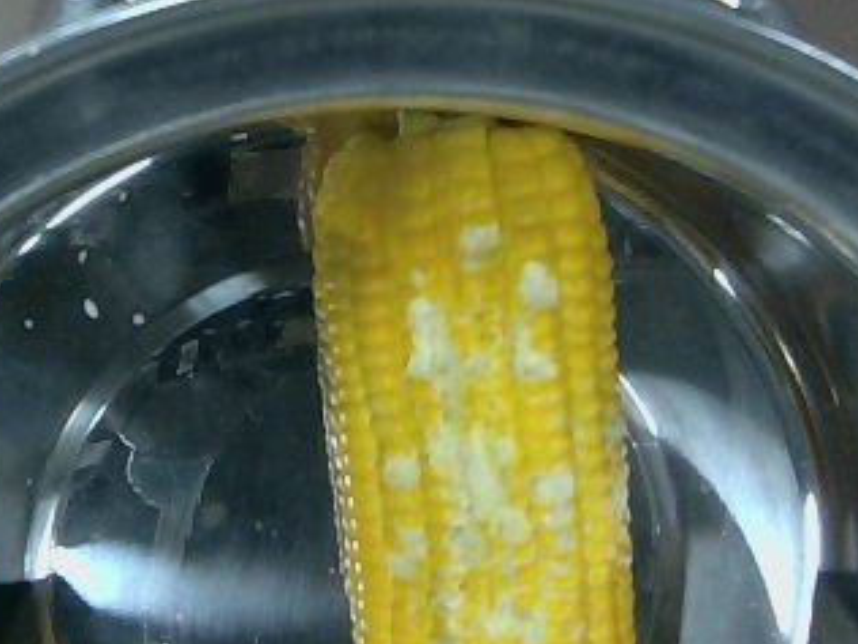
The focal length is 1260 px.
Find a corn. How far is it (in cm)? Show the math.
Location: (460, 251)
Edge pixels: (333, 472), (622, 448)
Apparent size = sqrt((622 - 333)^2 + (472 - 448)^2) = 290 px
Physical size ≈ 4.7 cm
Distance from the camera = focal length * physical size / apparent size = 1260 * 4.7 / 290 = 20.4 cm
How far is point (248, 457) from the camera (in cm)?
25.7
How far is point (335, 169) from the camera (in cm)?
20.1
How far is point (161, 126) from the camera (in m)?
0.159
